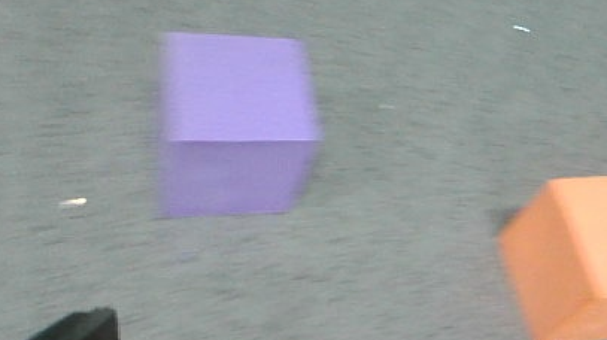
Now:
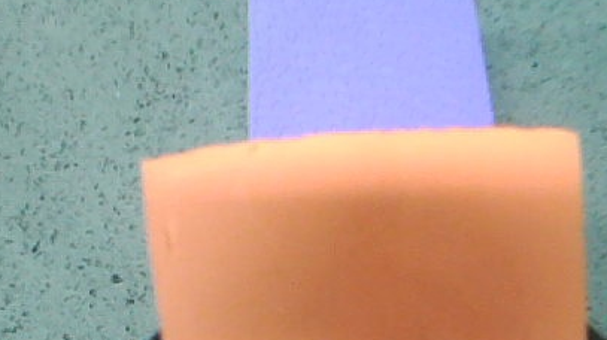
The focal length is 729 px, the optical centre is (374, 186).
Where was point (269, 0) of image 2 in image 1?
[167, 46]
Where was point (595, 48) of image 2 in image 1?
[353, 101]
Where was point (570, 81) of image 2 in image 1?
[339, 118]
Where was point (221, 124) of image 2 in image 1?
[109, 133]
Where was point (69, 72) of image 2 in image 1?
out of view
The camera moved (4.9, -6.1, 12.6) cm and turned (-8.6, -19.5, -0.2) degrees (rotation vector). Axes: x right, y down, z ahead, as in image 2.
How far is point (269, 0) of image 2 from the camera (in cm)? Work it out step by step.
Same point in image 1: (167, 46)
Lens distortion: small
Corrected for the turn = (167, 46) rotated by (8.6, 19.5, 0.2) degrees = (419, -65)
Shift in x = 419 − 269 = 150 px
Pixels from centre = 419 − 374 = 45 px
Depth = (focal length × move right − pixels from centre × move ahead) ÷ shift = (729 × 4.9 − 45 × 12.6) ÷ 150 = (3572.1 − 567) ÷ 150 = 3005.1 ÷ 150 = 20.0 cm
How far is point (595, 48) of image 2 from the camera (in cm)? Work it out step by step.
Same point in image 1: (353, 101)
Lens distortion: small
Corrected for the turn = (353, 101) rotated by (8.6, 19.5, 0.2) degrees = (613, -21)
Shift in y = -21 − 48 = -69 px
Pixels from centre = -21 − 186 = -207 px
Depth = (focal length × move down − pixels from centre × move ahead) ÷ shift = (729 × (-6.1) − (-207) × 12.6) ÷ (-69) = (-4446.9 − (-2608.2)) ÷ (-69) = -1838.7 ÷ (-69) = 26.6 cm
